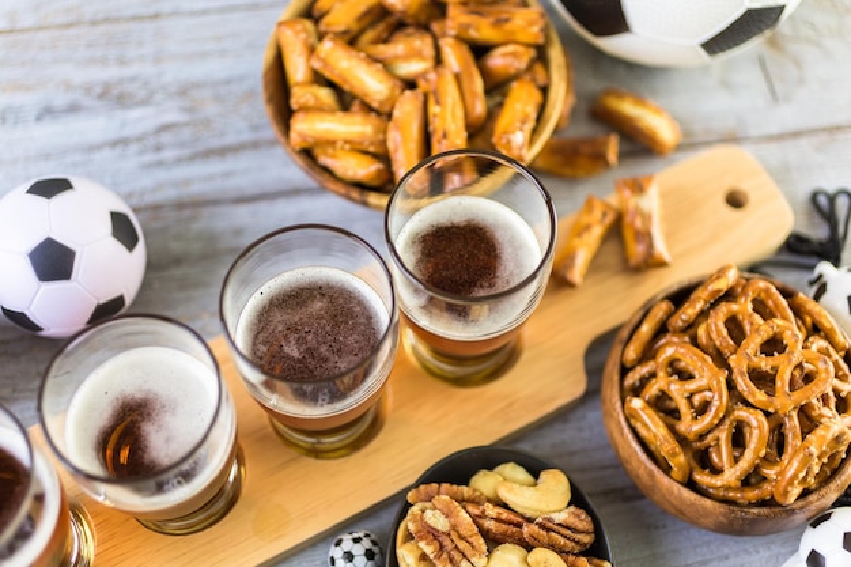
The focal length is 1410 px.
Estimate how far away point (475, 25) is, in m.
0.65
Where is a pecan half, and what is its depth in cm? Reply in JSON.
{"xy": [562, 530], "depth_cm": 56.6}
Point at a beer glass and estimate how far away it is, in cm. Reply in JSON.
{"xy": [469, 261], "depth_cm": 58.9}
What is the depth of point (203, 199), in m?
0.68
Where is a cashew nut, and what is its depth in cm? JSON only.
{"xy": [537, 494], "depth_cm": 57.0}
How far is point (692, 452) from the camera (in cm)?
57.9
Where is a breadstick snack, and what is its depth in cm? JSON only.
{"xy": [642, 222], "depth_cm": 65.0}
